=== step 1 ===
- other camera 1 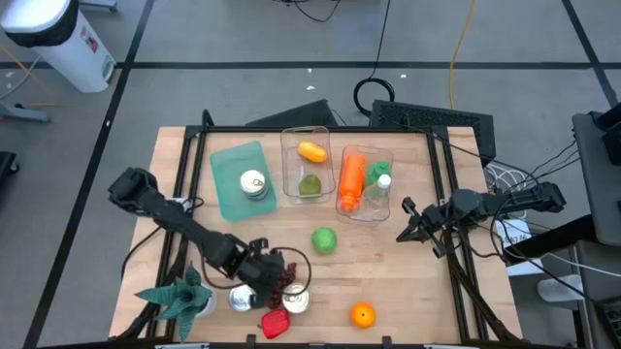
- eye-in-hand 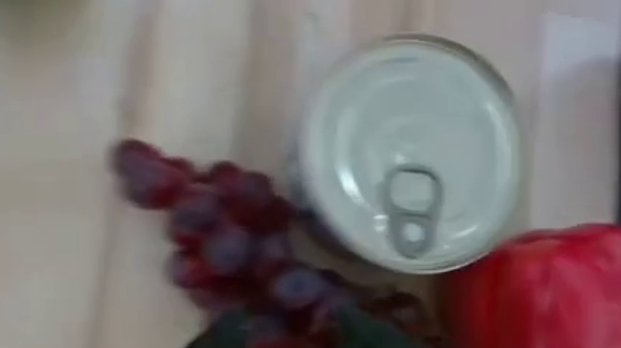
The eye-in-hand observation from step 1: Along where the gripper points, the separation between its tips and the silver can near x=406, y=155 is 3.0 in.
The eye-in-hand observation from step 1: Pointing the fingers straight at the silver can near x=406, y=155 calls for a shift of 1.9 in right and 1.0 in up.
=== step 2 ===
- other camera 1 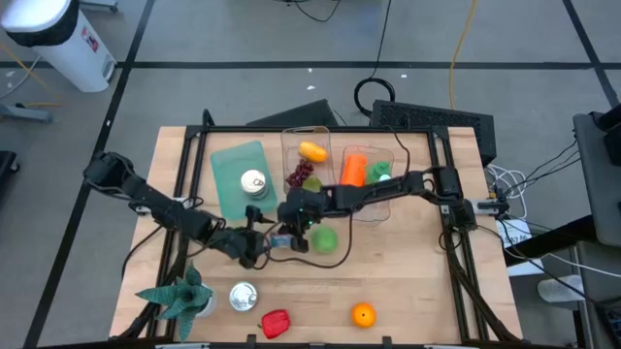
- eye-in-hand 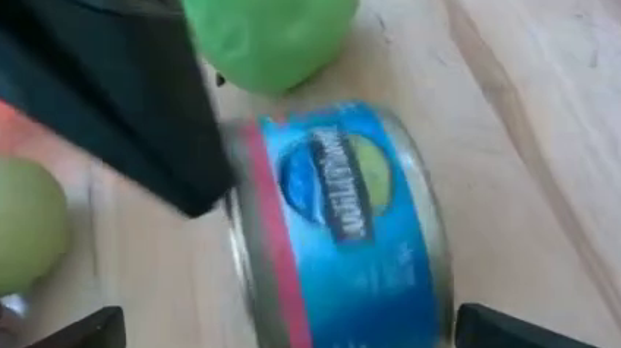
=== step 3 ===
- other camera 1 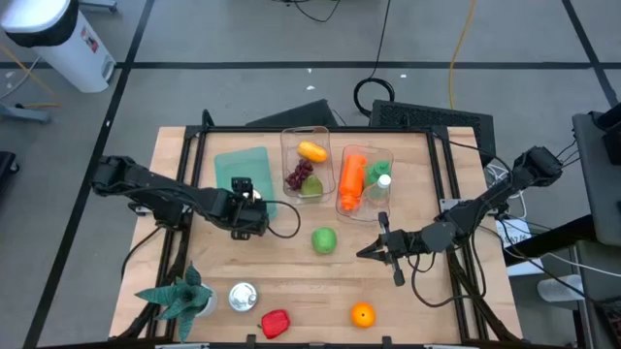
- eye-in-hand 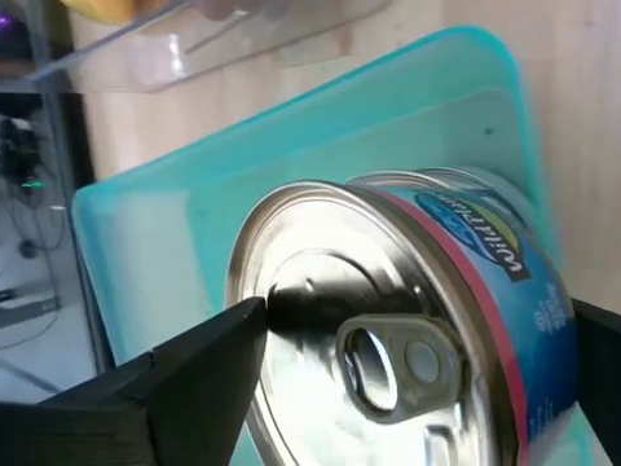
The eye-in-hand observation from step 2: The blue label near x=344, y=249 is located 0.9 in from the end effector's fingertips.
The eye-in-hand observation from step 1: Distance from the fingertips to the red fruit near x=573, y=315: 4.3 in.
